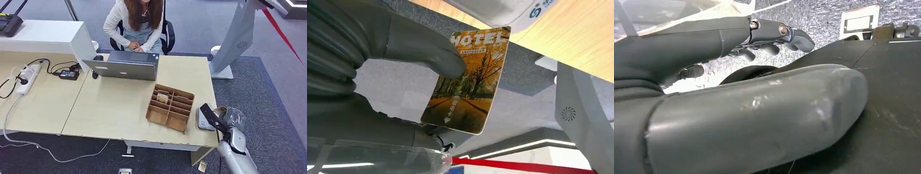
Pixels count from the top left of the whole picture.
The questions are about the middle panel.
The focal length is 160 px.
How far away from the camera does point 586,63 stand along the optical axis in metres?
0.228

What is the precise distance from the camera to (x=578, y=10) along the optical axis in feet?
0.520

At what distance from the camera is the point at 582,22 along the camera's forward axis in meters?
0.170

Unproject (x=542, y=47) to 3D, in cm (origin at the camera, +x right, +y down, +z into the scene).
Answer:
(10.6, -5.3, 20.1)

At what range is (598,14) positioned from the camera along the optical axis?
164mm

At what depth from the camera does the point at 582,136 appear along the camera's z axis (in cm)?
89.5

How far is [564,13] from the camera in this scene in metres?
0.160

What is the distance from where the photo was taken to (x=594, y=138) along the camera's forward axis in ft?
2.776

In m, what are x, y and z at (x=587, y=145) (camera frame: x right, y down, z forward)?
(0.706, 0.319, 0.863)

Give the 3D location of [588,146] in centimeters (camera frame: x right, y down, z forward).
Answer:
(70.7, 32.3, 86.0)

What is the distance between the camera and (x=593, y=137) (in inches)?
33.41

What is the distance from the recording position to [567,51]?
208 millimetres
